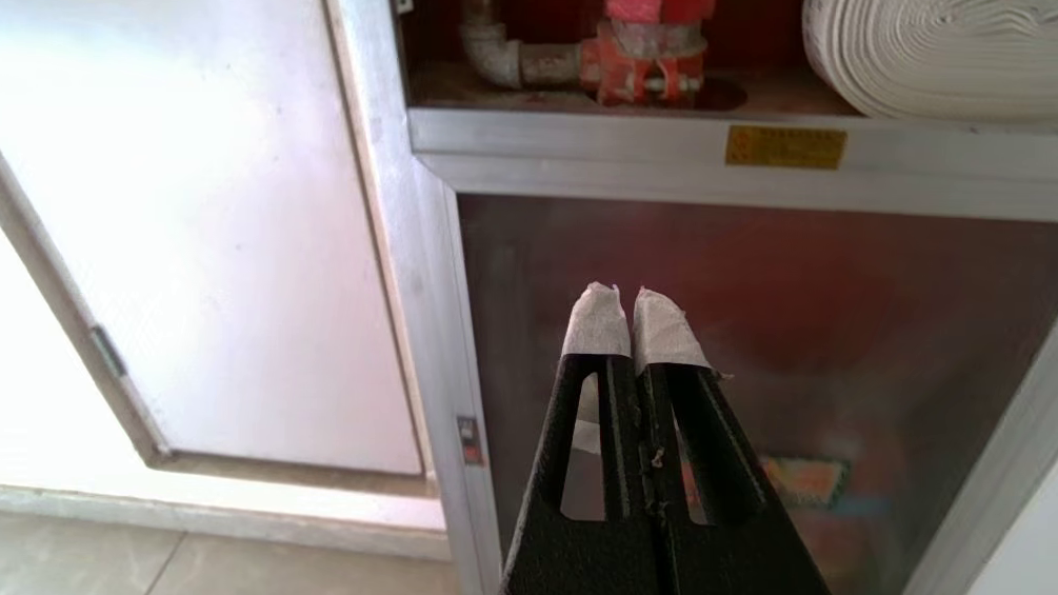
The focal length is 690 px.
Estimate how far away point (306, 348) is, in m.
1.079
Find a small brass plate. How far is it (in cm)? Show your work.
Location: (786, 146)
Edge pixels: (726, 144), (844, 150)
Size in pixels = √((844 − 726)² + (150 − 144)²) = 118 px
Real size ≈ 9.5 cm
Distance = focal length × real size ÷ size in pixels = 690 × 9.5 ÷ 118 = 55.6 cm
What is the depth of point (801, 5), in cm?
63.7
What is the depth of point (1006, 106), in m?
0.543
